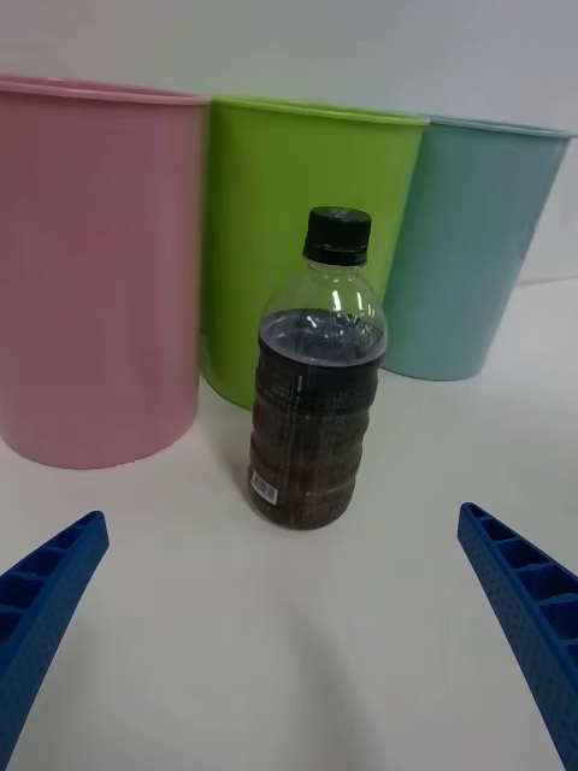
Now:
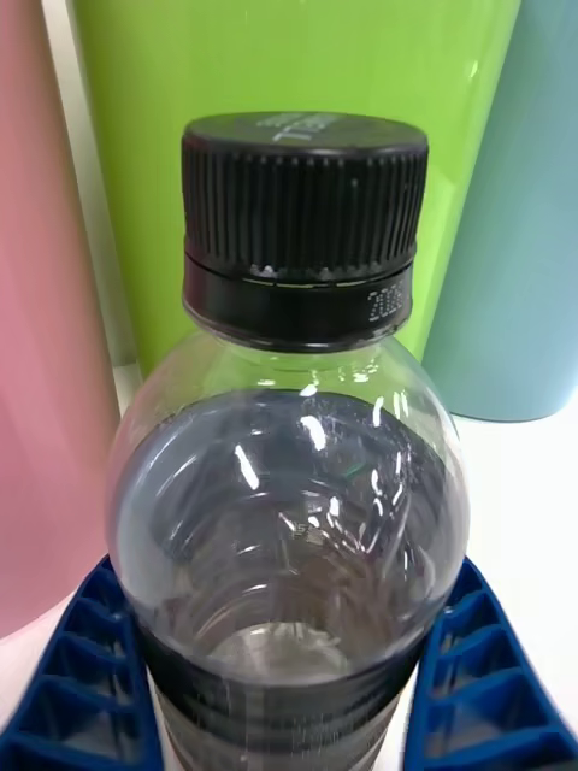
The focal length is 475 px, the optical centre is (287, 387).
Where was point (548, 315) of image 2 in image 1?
[455, 307]
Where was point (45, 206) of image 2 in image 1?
[198, 226]
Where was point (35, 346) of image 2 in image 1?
[186, 291]
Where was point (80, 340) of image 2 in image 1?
[198, 294]
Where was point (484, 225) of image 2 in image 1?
[415, 251]
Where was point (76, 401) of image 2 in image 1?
[193, 326]
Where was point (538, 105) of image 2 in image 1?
[440, 188]
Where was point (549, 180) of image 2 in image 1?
[449, 227]
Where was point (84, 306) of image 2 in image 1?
[201, 278]
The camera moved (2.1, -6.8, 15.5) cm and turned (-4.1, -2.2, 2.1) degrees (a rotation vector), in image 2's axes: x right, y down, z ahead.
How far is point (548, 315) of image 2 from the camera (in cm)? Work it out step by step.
Same point in image 1: (455, 307)
Lens distortion: small
With the camera's turn undone = (455, 307) rotated by (4.1, 2.2, -2.1) degrees = (475, 263)
Parallax in x = 475 − 548 = -73 px
Pixels from centre = 475 − 287 = 188 px
Depth = (focal length × move right − pixels from centre × move ahead) / parallax = (475 × 2.1 − 188 × 15.5) / (-73) = (997.5 − 2914) / (-73) = -1916.5 / (-73) = 26.3 cm
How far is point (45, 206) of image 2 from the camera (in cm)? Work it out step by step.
Same point in image 1: (198, 226)
Lens distortion: small
With the camera's turn undone = (198, 226) rotated by (4.1, 2.2, -2.1) degrees = (208, 191)
Parallax in x = 208 − 45 = 163 px
Pixels from centre = 208 − 287 = -79 px
Depth = (focal length × move right − pixels from centre × move ahead) / parallax = (475 × 2.1 − (-79) × 15.5) / 163 = (997.5 − (-1224.5)) / 163 = 2222 / 163 = 13.6 cm
